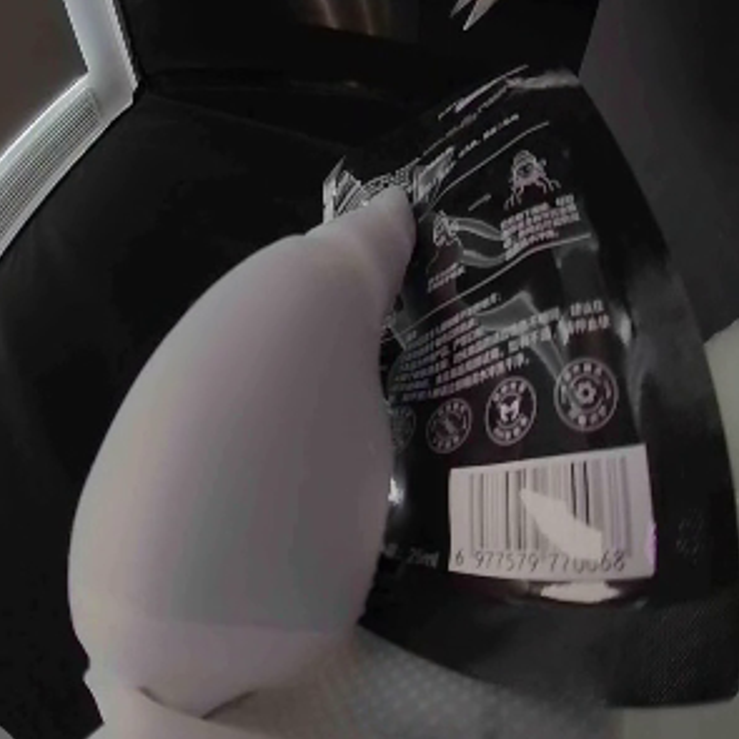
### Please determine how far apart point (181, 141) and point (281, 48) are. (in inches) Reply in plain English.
17.1 inches

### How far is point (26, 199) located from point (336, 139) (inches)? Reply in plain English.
It comes to 46.5 inches.

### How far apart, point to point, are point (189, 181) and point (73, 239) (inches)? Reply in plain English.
Just about 16.6 inches.

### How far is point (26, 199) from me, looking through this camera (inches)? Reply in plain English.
It's about 30.4 inches away.

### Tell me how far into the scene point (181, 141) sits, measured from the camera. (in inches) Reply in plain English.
Depth: 36.8 inches.

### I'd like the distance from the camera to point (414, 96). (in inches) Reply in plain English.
It's roughly 36.3 inches from the lens.

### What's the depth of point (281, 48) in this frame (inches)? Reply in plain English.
Depth: 34.9 inches.

